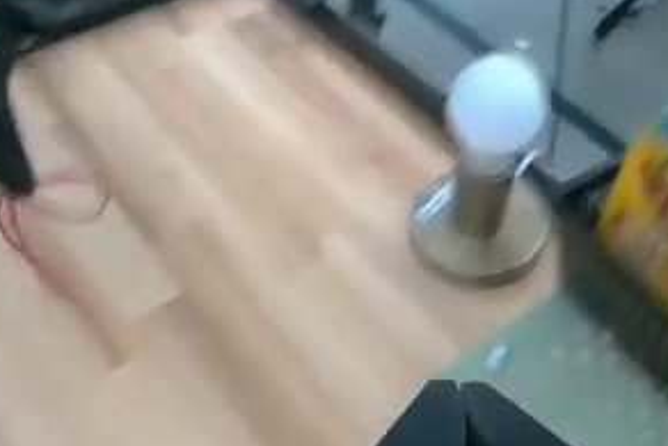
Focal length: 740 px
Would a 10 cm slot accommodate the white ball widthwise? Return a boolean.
True
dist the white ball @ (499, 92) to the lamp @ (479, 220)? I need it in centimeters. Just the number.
11
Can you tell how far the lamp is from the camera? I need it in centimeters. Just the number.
51
